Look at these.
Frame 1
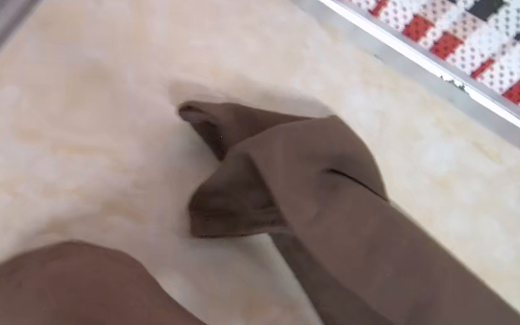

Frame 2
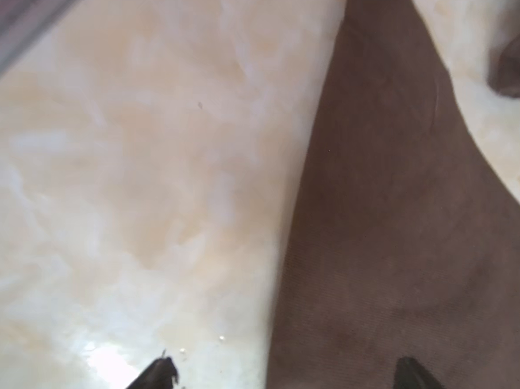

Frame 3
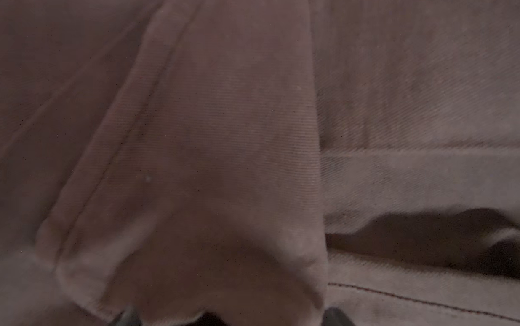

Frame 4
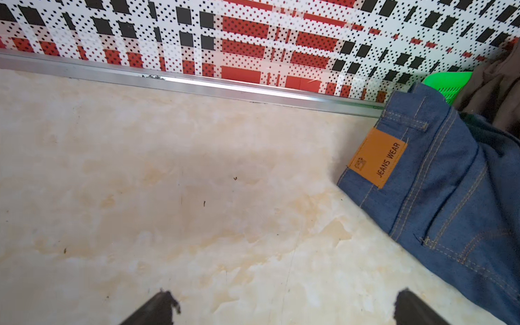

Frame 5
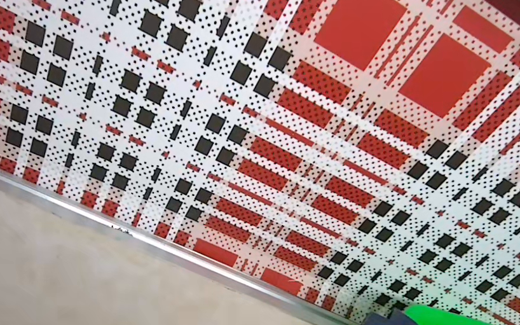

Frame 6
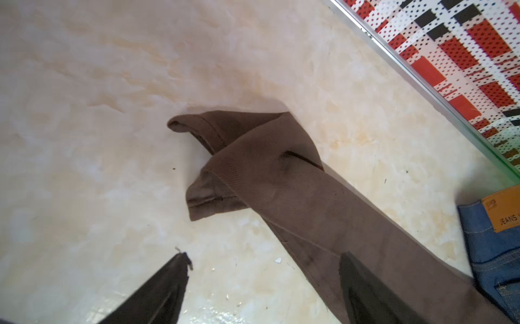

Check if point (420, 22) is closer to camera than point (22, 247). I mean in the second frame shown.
No.
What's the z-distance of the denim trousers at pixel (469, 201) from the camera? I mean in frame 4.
23.0 centimeters.
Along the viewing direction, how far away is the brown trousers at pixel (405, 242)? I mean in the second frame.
16.3 centimeters.
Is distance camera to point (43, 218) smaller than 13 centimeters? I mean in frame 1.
No.
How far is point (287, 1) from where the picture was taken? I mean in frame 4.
33.4 centimeters.
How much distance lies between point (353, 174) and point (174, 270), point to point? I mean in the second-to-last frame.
26.4 centimeters.
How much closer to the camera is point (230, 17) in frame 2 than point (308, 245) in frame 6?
4.4 centimeters.
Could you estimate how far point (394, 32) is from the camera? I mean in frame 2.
16.9 centimeters.
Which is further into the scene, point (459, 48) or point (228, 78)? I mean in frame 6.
Point (459, 48).
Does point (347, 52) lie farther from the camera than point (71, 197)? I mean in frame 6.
Yes.
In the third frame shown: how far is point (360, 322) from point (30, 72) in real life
20.8 centimeters.
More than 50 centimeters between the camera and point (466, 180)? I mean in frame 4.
No.
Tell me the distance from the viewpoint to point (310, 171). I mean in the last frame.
20.1 centimeters.
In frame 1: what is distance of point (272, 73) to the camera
37.0 centimeters.
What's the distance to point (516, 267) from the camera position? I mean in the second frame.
16.9 centimeters.
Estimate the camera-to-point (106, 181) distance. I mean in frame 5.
57.4 centimeters.
